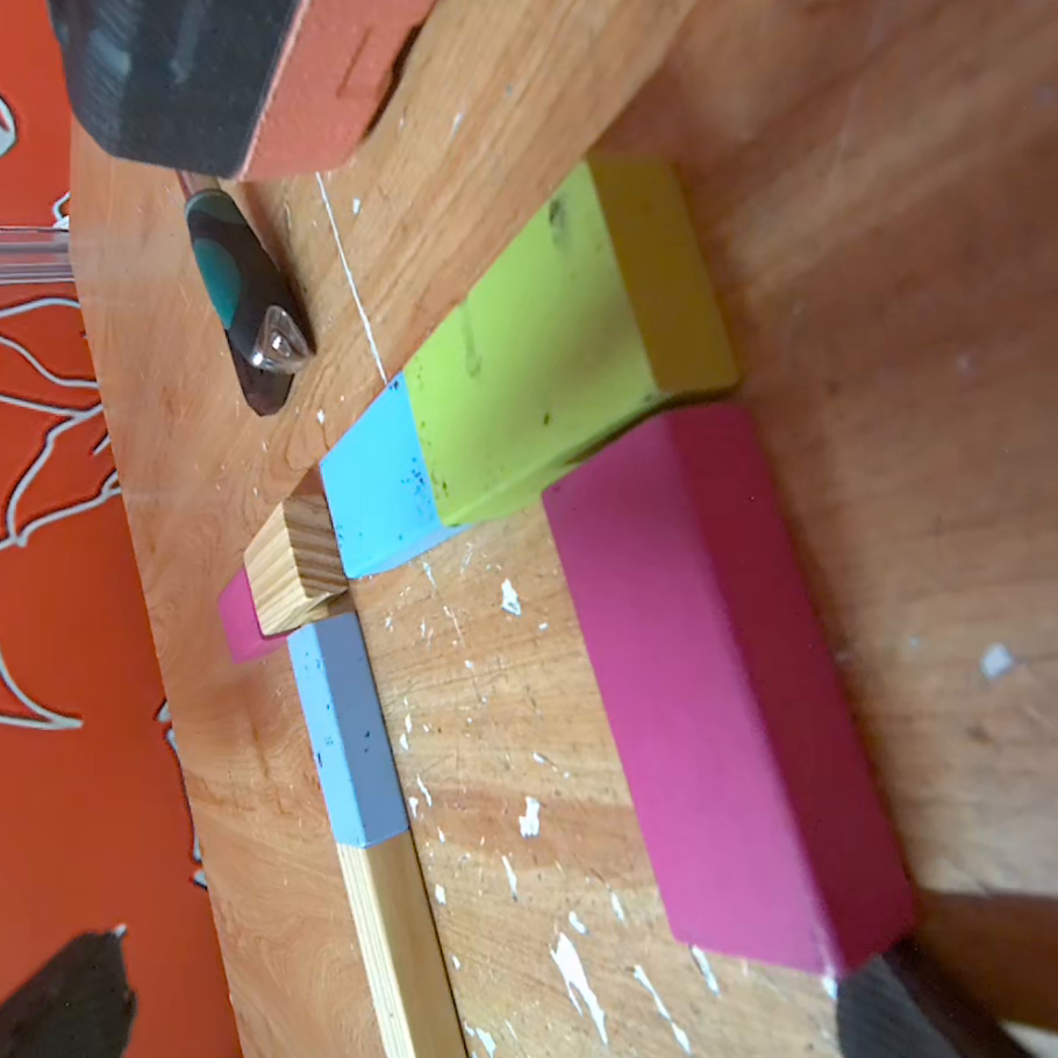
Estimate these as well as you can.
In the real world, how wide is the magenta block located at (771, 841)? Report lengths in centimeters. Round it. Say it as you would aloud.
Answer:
Three centimetres.
